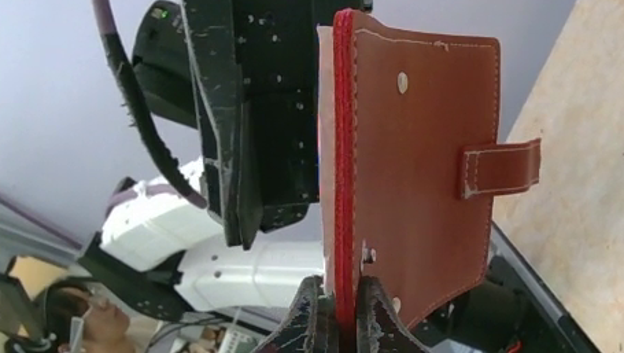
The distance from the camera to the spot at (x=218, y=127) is 24.1 centimeters.
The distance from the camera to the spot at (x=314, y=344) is 9.7 centimeters.
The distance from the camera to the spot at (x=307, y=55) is 25.2 centimeters.
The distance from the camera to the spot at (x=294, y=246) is 52.9 centimeters.
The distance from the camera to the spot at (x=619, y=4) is 57.9 centimeters.
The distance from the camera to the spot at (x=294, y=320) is 10.8 centimeters.
